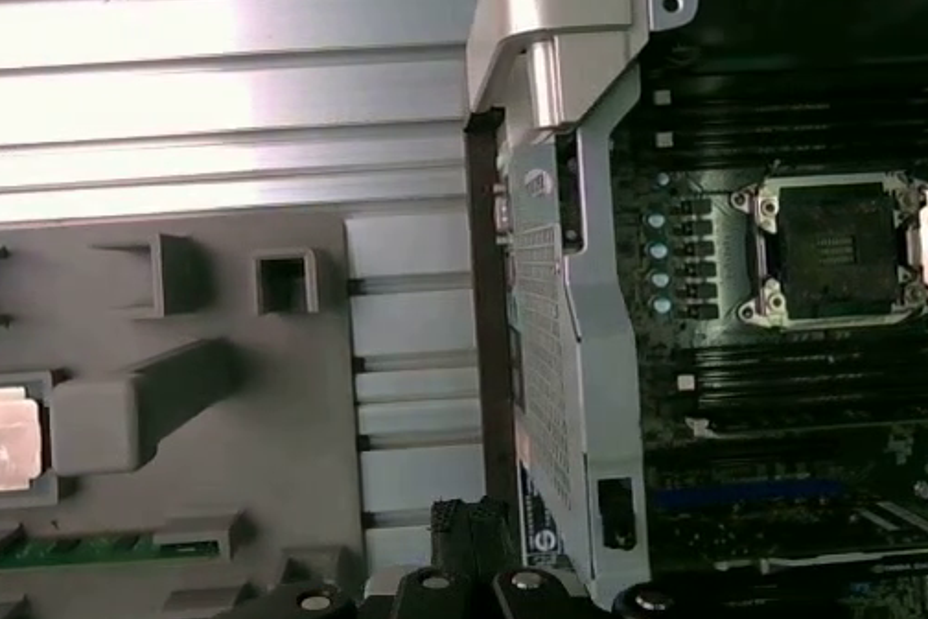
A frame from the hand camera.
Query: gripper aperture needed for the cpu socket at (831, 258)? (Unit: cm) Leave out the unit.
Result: 8.2
